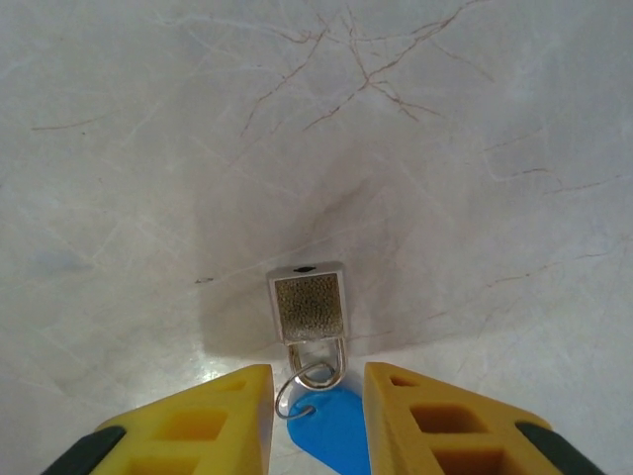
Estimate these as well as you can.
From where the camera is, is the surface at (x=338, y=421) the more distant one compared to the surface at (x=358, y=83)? yep
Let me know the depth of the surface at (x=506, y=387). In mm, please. 107 mm
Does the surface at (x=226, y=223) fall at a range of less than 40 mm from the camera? nope
